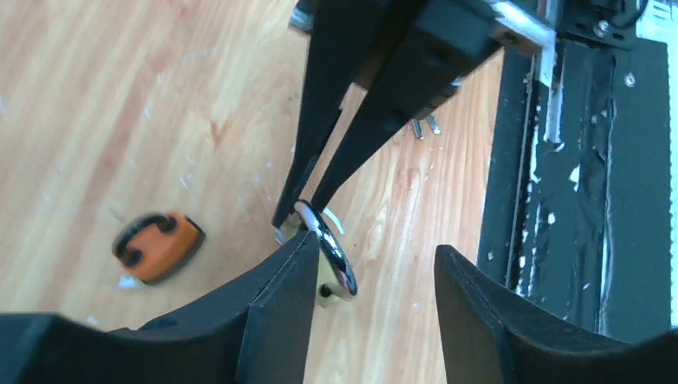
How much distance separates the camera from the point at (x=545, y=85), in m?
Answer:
0.351 m
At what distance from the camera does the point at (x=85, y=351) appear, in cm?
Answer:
4.0 cm
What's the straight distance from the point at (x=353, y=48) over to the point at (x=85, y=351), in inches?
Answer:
4.6 in
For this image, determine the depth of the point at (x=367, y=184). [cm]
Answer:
31.5 cm
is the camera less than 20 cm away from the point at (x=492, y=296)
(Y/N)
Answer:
Y
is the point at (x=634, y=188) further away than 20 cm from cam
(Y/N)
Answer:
Y
